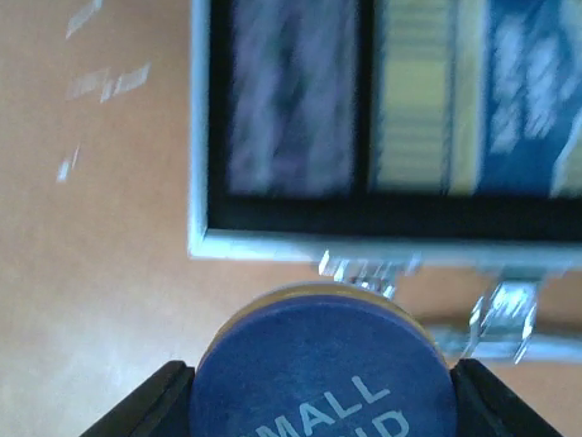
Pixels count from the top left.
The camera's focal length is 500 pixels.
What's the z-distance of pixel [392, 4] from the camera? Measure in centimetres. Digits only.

15.4

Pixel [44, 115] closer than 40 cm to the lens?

Yes.

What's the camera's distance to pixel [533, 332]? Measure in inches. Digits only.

7.0

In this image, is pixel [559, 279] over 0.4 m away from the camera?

No.

